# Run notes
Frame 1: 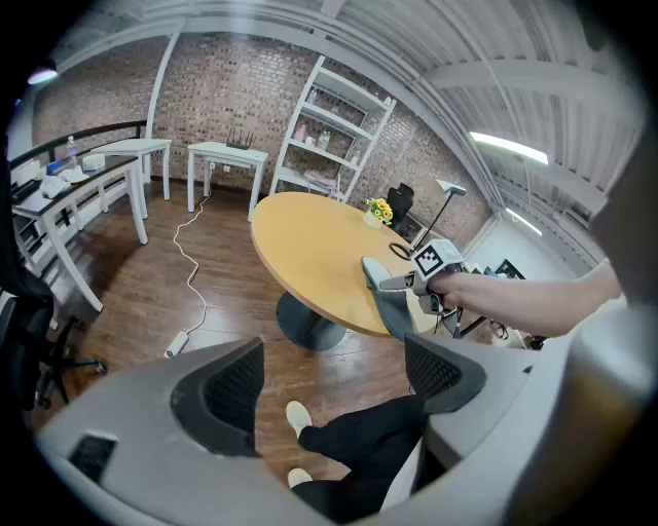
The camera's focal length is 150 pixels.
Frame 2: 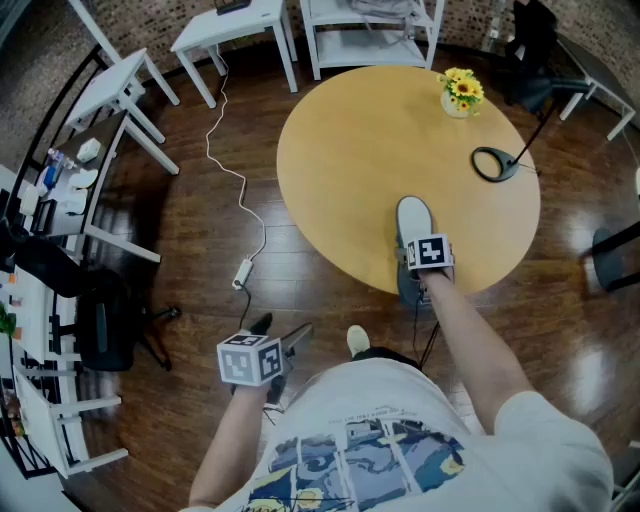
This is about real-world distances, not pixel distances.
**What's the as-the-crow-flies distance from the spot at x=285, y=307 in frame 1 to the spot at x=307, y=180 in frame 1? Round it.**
Around 5 ft

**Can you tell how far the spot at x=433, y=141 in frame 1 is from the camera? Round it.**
Around 7 ft

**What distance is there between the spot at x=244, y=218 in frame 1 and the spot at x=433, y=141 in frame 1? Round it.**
Around 12 ft

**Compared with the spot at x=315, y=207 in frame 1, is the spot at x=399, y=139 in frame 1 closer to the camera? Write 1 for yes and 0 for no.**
0

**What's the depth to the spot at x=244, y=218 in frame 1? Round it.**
Around 6 ft

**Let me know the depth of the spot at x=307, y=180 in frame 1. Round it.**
Around 6 ft

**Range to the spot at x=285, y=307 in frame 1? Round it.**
Around 4 ft

